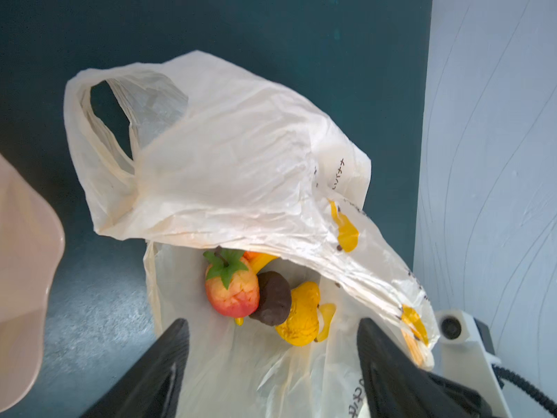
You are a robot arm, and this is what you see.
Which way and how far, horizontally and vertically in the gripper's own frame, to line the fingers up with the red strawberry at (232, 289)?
4.0 centimetres to the left, then 9.5 centimetres down
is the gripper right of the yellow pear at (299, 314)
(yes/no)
no
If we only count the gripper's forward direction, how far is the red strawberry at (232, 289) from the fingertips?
12.1 centimetres
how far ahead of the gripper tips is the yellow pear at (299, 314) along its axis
13.8 centimetres
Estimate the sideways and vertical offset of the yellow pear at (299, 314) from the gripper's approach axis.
3.5 centimetres to the right, then 15.2 centimetres down
